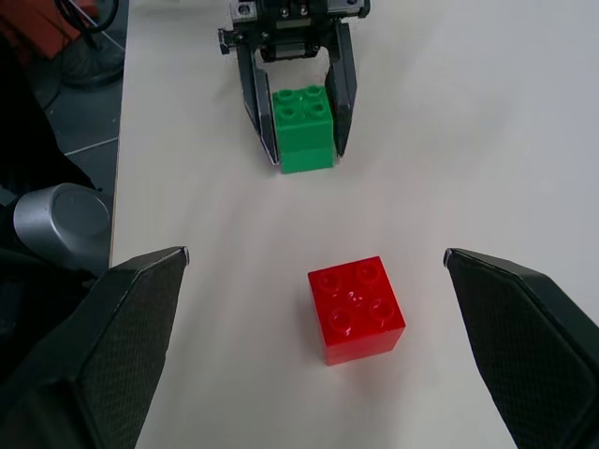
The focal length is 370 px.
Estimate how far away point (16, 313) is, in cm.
26.0
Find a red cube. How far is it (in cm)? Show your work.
Location: (362, 325)
Opposite edges: (319, 319), (396, 300)
Apparent size = √((396 − 319)² + (319 − 300)²) = 79 px
Actual size ≈ 2.8 cm
Depth = focal length × actual size ÷ apparent size = 370 × 2.8 ÷ 79 = 13.1 cm
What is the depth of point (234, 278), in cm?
18.8
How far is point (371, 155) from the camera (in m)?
0.225
